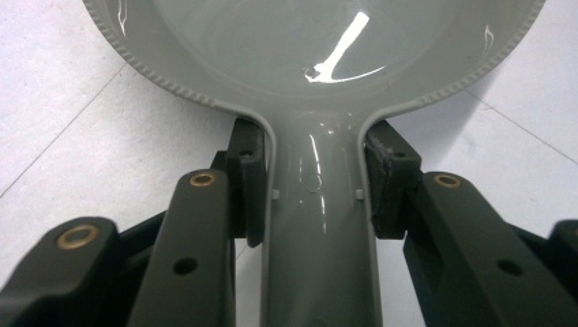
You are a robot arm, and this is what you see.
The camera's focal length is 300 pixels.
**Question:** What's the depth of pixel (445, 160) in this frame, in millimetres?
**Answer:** 121 millimetres or so.

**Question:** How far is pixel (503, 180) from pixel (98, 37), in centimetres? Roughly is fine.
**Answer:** roughly 19 centimetres

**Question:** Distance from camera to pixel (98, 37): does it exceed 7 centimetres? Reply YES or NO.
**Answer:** YES

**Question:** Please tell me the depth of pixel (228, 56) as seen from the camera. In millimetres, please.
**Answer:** Maybe 123 millimetres.

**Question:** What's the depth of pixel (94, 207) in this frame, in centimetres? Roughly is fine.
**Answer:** 12 centimetres or so.

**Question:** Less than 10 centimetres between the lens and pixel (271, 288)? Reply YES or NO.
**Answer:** YES

